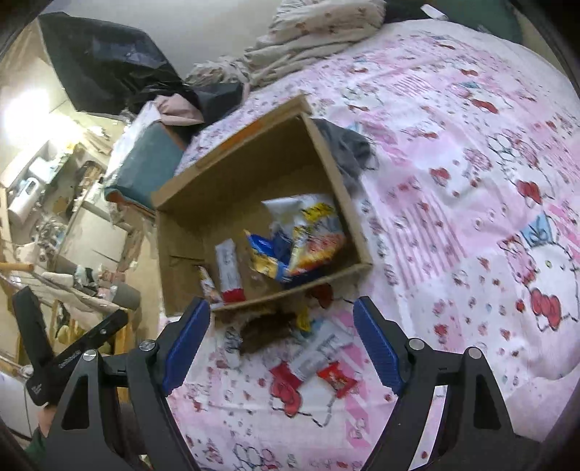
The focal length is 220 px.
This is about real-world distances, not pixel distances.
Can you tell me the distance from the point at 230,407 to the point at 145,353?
0.273 meters

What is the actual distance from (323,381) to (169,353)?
0.211 meters

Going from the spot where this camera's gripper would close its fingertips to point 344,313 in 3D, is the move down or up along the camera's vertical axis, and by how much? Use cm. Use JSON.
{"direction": "down", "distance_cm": 4.9}

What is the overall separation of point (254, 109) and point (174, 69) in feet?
2.171

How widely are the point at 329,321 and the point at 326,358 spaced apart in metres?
0.046

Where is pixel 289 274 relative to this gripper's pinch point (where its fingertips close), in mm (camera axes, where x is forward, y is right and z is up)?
(106, 8, 1)

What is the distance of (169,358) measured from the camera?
67 mm

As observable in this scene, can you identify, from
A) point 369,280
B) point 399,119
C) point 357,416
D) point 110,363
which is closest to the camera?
point 110,363

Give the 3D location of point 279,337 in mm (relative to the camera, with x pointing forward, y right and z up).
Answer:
(255, -1, -118)

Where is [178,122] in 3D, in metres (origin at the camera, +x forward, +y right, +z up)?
(0.818, -0.457, 0.528)

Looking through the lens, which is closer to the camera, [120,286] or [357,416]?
[357,416]

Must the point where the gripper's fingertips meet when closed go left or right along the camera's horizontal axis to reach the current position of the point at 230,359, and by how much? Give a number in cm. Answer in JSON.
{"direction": "left", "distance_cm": 7.2}

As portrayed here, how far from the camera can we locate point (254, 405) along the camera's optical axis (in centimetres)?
24.0

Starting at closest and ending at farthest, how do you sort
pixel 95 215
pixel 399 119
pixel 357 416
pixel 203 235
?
pixel 357 416 → pixel 399 119 → pixel 203 235 → pixel 95 215

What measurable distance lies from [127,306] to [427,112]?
2.011 m

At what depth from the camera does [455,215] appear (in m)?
0.204

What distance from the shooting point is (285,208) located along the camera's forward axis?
250 mm

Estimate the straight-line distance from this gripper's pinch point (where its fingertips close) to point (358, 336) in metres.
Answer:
0.147

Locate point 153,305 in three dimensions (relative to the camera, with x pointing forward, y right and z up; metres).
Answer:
(1.384, -0.926, -0.469)

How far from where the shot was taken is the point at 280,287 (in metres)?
0.302

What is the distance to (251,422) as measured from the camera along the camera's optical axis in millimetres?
224

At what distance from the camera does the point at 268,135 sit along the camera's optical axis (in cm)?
24.8

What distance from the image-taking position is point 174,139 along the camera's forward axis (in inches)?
33.02

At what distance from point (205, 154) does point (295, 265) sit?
355mm

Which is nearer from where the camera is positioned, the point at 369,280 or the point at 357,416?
the point at 357,416

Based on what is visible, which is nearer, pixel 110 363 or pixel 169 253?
pixel 110 363

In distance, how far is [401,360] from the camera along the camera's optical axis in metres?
0.063
